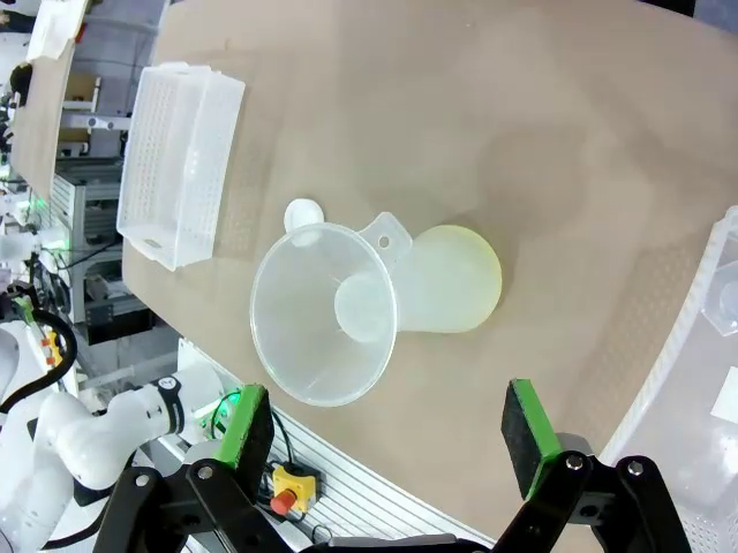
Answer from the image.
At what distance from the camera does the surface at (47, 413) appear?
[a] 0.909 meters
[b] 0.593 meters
b
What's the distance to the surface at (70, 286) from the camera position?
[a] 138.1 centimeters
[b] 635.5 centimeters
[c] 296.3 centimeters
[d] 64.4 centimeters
a
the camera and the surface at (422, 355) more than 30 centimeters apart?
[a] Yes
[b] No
a
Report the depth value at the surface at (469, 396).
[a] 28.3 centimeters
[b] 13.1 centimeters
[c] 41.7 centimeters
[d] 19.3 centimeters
c
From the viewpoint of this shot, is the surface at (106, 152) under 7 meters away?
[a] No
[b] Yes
b
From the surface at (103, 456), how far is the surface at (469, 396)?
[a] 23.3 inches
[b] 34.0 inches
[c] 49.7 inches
a
